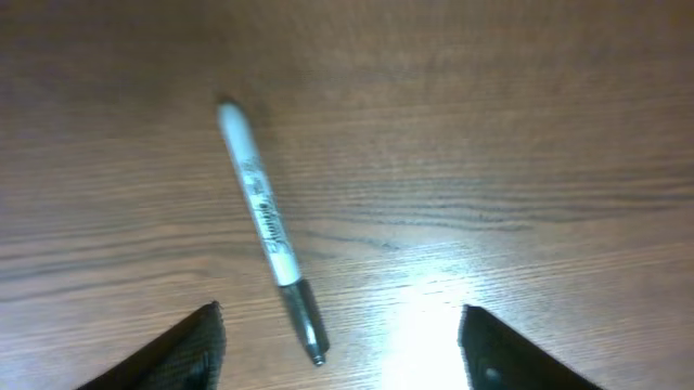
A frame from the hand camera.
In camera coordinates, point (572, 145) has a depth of seven inches.
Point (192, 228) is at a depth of seven inches.
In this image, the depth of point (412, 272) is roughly seven inches.
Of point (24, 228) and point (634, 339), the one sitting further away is point (634, 339).
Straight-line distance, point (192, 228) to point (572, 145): eight inches.
